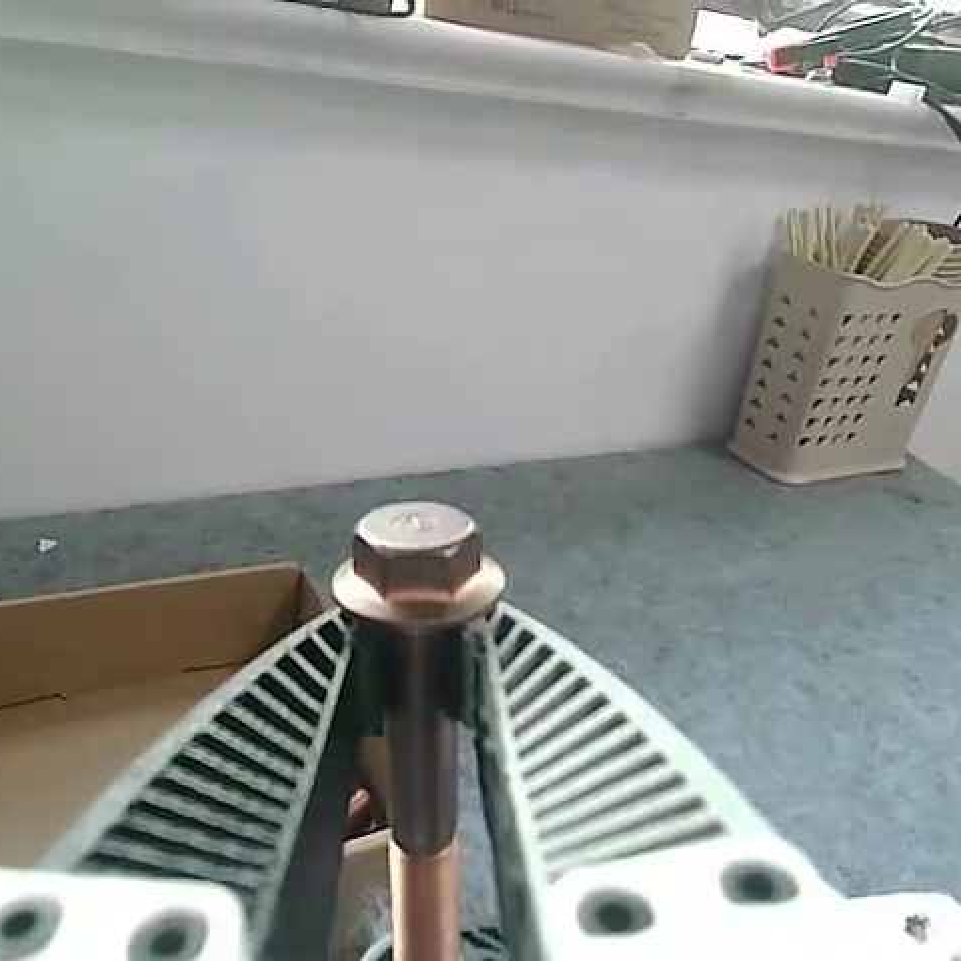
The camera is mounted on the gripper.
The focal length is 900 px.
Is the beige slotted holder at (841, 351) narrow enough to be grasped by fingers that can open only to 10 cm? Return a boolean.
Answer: False
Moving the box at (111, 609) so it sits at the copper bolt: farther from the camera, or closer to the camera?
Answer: Closer.
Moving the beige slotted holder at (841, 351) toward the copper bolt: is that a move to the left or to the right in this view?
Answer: Left.
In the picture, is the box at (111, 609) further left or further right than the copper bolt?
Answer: Left.
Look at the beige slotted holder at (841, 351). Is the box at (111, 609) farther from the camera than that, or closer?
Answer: Closer.
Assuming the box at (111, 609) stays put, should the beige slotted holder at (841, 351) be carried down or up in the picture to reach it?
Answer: Down.
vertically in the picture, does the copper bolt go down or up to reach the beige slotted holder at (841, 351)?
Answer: Up.
